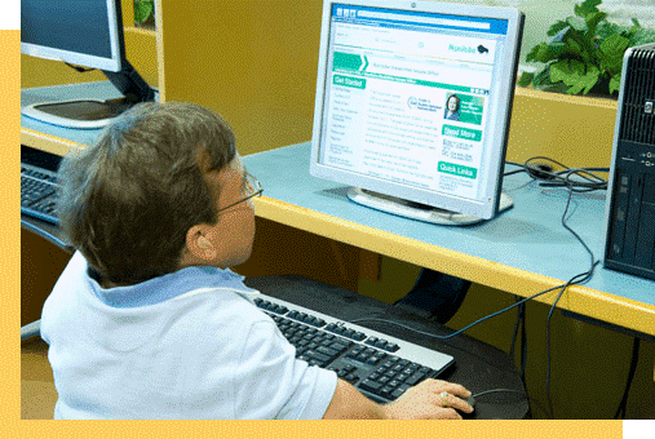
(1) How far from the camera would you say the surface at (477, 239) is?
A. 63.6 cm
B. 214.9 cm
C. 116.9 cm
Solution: B
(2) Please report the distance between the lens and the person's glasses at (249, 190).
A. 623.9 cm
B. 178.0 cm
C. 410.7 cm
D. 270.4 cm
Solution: B
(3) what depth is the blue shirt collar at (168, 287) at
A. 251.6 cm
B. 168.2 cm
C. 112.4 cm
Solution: B
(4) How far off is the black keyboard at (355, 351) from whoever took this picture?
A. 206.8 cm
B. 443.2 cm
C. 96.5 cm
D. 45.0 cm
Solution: A
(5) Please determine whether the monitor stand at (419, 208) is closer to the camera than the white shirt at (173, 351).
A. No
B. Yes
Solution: A
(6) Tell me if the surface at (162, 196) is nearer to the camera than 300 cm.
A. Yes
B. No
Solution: A
